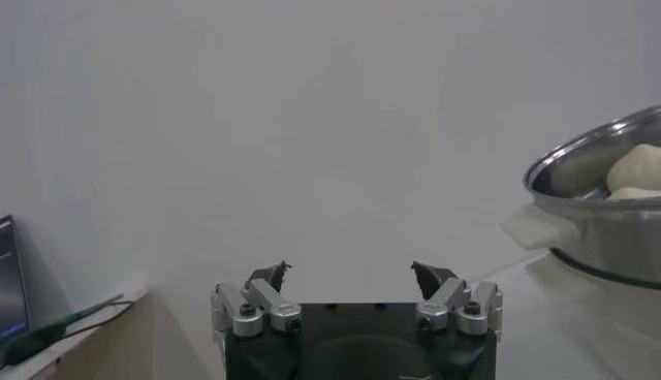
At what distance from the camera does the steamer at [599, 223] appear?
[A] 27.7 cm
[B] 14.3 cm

A

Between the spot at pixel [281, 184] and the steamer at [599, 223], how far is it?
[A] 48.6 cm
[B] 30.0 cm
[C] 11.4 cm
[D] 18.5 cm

A

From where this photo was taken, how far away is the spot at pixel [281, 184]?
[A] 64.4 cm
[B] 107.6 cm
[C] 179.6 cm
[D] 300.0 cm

A

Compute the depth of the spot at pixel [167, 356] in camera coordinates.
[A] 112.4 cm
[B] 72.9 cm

B

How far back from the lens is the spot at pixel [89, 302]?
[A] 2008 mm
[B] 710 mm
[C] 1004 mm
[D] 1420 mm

B

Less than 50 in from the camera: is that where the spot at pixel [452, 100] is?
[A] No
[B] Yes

B

